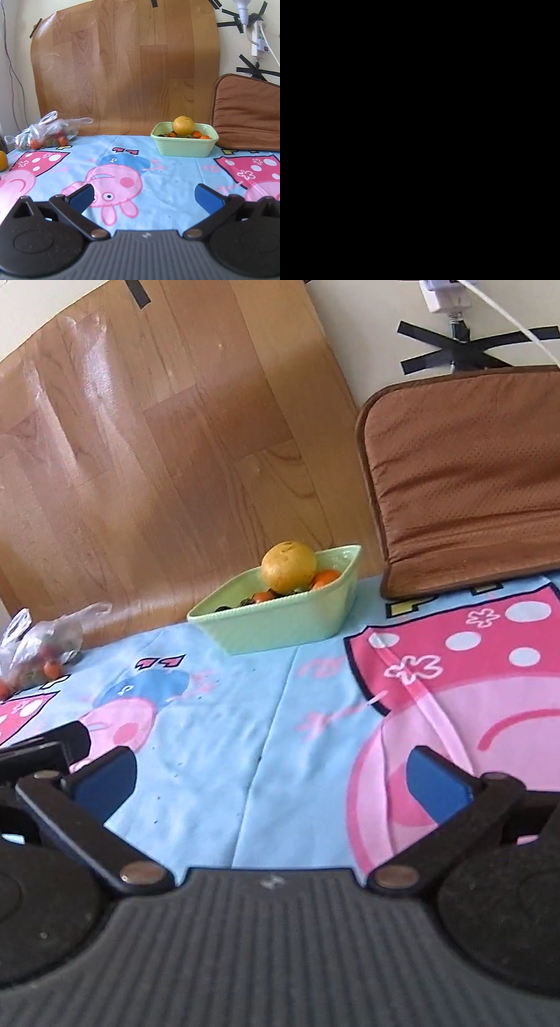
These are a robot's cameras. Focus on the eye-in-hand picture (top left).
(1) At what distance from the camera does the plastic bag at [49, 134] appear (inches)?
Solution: 19.7 inches.
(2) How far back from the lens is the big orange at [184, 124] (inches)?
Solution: 18.3 inches.
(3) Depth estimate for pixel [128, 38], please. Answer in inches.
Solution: 18.8 inches.
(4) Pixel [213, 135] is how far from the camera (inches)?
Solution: 17.0 inches.
